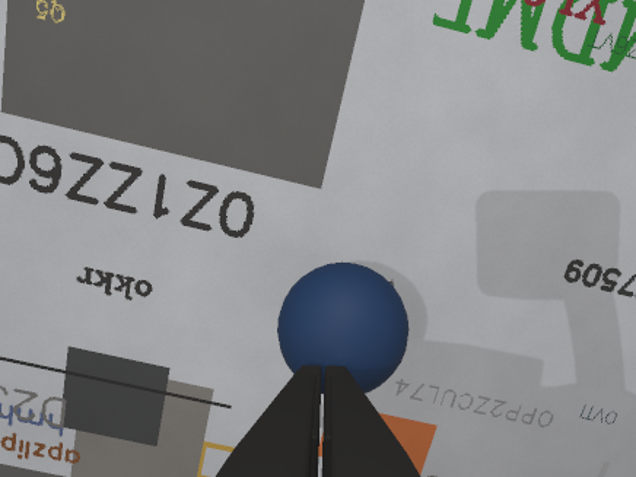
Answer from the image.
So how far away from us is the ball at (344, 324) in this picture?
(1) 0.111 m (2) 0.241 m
1
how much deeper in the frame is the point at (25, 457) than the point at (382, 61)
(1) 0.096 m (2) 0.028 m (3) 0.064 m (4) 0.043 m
4
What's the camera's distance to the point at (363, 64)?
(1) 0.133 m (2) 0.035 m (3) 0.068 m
1
